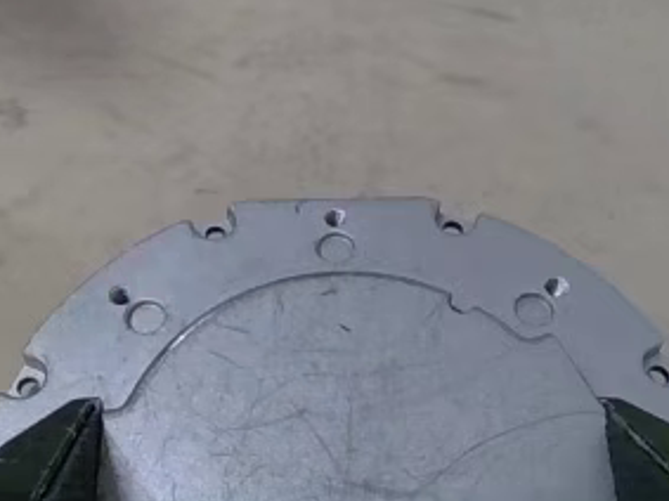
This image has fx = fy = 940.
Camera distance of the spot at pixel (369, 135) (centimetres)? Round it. 19 centimeters
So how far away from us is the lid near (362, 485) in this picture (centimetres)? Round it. 10 centimeters
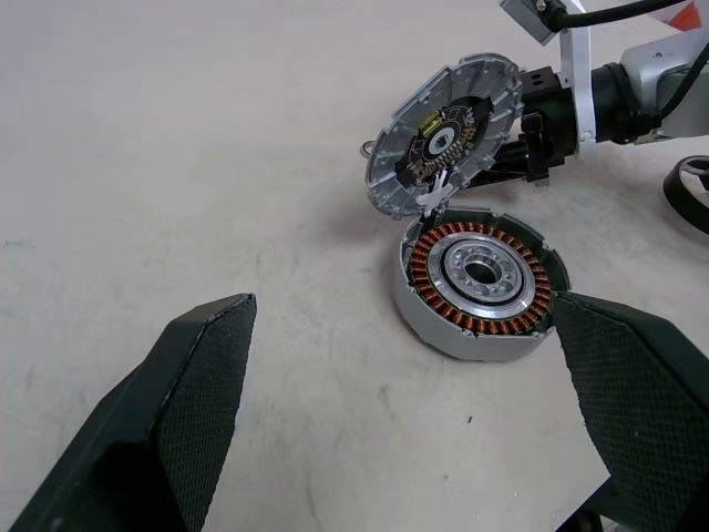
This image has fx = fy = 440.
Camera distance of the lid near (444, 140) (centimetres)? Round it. 20 centimeters
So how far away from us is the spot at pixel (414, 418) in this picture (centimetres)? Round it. 20 centimeters
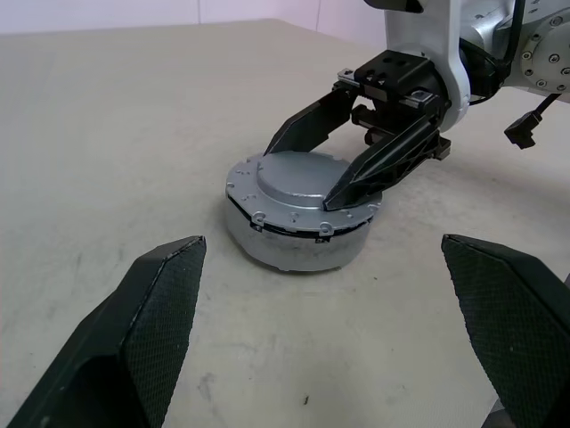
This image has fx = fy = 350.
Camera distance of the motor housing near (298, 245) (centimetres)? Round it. 18 centimeters
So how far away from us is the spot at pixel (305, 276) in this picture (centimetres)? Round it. 21 centimeters
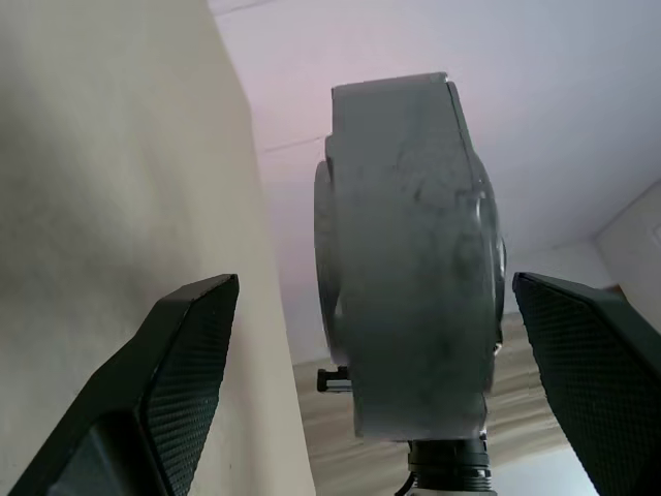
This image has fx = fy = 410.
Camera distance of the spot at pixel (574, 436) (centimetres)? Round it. 8 centimeters
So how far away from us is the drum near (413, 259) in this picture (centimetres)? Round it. 8 centimeters
